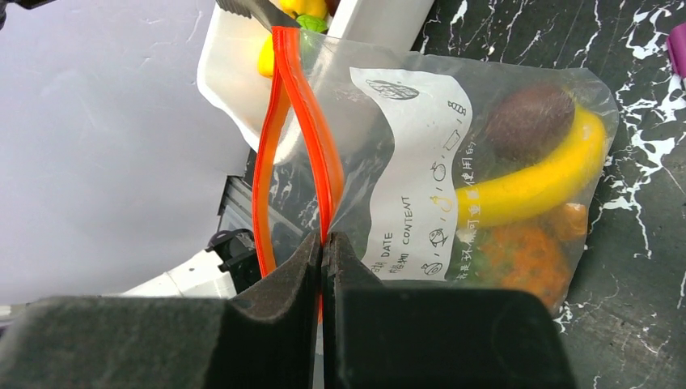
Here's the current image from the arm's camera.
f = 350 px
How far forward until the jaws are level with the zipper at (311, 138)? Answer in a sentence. The zipper at (311, 138) lies ahead of the gripper tips, along the gripper axis, by 0.023 m.
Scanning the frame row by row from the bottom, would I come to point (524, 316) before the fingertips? Yes.
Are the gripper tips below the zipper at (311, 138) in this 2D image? Yes.
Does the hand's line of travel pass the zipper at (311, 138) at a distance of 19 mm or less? No.
